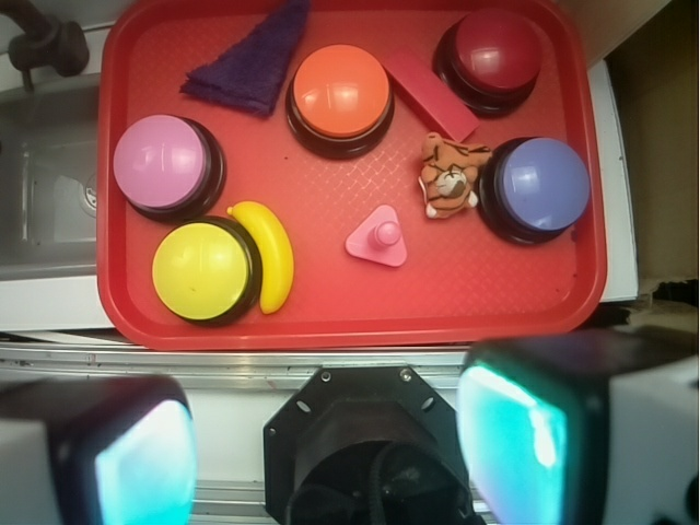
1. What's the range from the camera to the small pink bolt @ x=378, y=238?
23.8 cm
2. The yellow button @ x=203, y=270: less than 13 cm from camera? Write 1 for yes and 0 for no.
0
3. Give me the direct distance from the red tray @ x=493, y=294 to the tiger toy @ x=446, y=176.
10.6 cm
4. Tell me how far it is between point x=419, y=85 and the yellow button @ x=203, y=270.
22.3 cm
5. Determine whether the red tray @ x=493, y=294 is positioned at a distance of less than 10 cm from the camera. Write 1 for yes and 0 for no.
0
